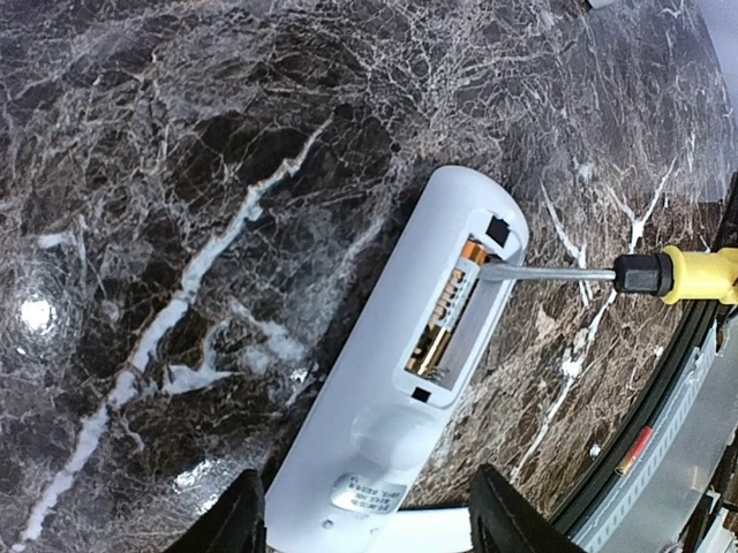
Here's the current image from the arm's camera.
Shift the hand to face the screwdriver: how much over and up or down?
9.6 cm to the right and 4.8 cm up, then it's aligned.
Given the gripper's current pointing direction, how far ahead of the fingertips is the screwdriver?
Around 2.8 cm forward.
